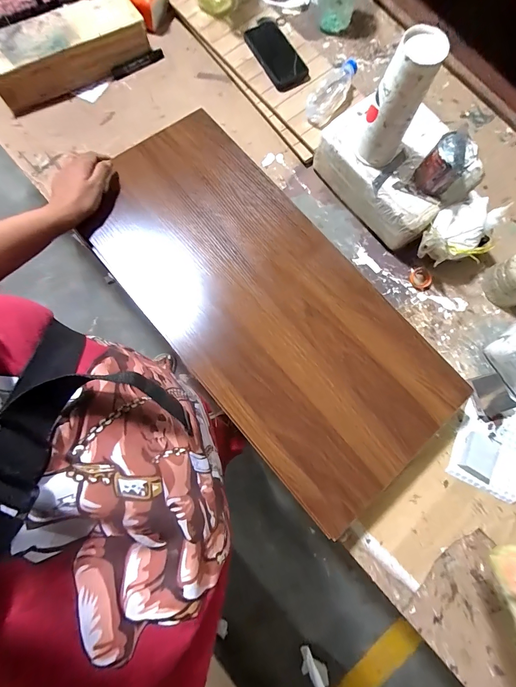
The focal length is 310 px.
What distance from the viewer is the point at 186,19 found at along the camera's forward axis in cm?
73.7

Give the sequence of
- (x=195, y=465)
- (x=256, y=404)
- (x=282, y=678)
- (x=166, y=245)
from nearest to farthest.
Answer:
(x=195, y=465) → (x=256, y=404) → (x=166, y=245) → (x=282, y=678)

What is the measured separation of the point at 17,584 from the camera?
0.477 feet

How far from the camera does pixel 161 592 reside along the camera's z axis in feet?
0.641

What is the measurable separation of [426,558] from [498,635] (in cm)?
17.0

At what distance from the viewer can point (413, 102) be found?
45.7cm

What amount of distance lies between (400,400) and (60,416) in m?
0.460

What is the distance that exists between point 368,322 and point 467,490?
357mm

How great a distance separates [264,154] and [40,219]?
492 millimetres

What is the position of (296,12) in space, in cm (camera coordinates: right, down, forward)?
(9.7, -83.6, 77.6)

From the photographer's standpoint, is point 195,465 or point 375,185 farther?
point 375,185

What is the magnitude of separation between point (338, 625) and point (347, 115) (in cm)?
174.3

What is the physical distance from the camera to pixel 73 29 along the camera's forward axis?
628 mm

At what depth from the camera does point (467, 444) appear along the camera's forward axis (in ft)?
1.811

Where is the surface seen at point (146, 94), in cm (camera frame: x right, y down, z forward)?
(-26.1, -58.6, 72.4)

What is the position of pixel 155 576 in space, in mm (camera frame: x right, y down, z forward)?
(-66, 149, 197)

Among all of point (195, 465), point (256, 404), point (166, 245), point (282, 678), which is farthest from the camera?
point (282, 678)

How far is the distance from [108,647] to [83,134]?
0.899 m

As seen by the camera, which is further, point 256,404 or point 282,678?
point 282,678

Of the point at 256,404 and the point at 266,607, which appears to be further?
the point at 266,607

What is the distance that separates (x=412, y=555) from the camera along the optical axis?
523 millimetres

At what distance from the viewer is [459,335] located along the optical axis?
618 mm

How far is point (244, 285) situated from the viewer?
0.510 m
